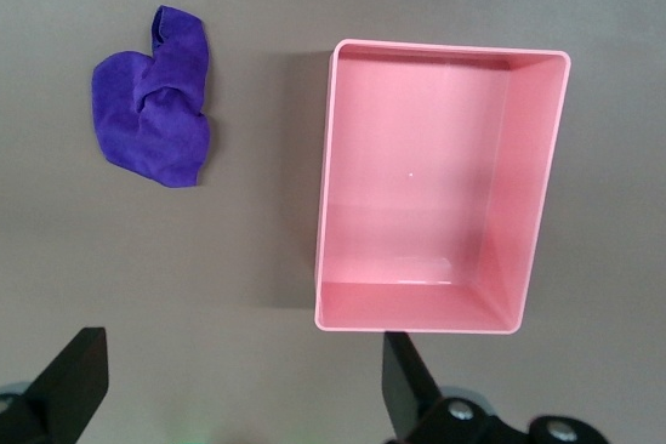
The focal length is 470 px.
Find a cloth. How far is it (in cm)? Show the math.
Location: (152, 131)
Opposite edges: (92, 98), (203, 96)
Size in pixels = sqrt((203 - 92)^2 + (98 - 96)^2) = 111 px
Actual size ≈ 13.6 cm
Depth = focal length * actual size / size in pixels = 470 * 13.6 / 111 = 57.6 cm
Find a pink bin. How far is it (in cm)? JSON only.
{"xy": [438, 148], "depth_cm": 58.7}
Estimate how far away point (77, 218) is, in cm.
59.9
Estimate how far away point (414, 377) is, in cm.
11.8
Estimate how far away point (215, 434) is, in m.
0.681
